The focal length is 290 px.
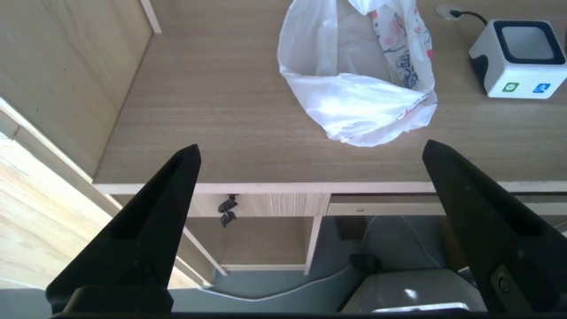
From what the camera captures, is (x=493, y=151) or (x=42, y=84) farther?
(x=493, y=151)

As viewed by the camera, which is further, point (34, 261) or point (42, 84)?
point (34, 261)

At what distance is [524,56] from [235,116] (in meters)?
0.42

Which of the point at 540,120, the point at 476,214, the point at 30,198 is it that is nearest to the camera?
the point at 476,214

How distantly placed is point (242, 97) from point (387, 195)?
10.64 inches

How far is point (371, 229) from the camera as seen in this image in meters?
1.04

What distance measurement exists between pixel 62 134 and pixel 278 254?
0.68 m

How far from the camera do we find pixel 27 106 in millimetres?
281

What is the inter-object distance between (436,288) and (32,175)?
1022mm

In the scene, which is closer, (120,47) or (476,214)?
(476,214)

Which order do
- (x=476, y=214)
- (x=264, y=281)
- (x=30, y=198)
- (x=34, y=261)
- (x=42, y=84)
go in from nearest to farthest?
1. (x=476, y=214)
2. (x=42, y=84)
3. (x=30, y=198)
4. (x=34, y=261)
5. (x=264, y=281)

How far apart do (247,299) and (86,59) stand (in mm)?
806

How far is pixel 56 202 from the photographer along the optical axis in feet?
1.26

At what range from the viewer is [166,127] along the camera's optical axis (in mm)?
419

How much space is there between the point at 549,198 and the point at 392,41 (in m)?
0.33

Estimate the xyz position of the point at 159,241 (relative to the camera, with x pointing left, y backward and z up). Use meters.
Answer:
(0.037, -0.091, -0.023)

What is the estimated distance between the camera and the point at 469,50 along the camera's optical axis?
50.8 cm

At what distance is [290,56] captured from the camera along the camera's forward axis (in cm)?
44.9

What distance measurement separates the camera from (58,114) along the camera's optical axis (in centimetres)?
31.8

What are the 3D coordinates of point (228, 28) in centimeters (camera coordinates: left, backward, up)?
(9.6, -54.7, 25.9)

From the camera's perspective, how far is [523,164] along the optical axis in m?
0.38

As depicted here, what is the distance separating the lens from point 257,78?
1.544 feet

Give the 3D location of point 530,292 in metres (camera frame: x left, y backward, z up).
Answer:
(-0.061, -0.071, -0.030)
